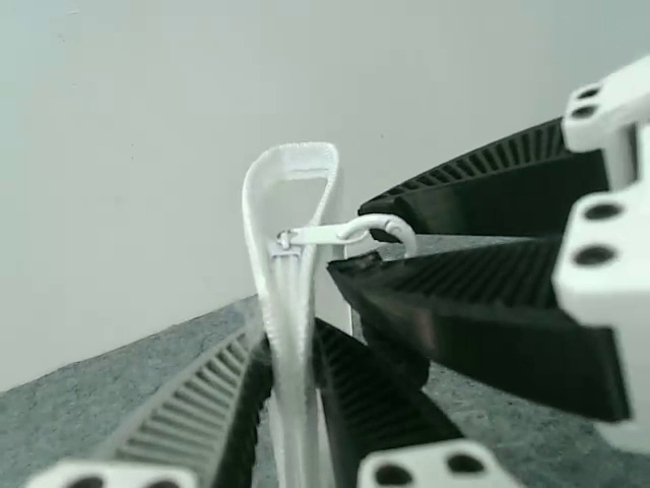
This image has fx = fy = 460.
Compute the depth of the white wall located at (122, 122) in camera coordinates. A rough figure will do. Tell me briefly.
The depth is 396 mm.

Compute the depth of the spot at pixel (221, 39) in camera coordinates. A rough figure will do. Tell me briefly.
The depth is 401 mm.

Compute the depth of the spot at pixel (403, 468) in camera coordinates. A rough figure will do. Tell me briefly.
The depth is 68 mm.

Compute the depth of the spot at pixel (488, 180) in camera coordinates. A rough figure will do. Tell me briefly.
The depth is 119 mm.

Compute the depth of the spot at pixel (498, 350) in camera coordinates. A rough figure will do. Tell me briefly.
The depth is 75 mm.

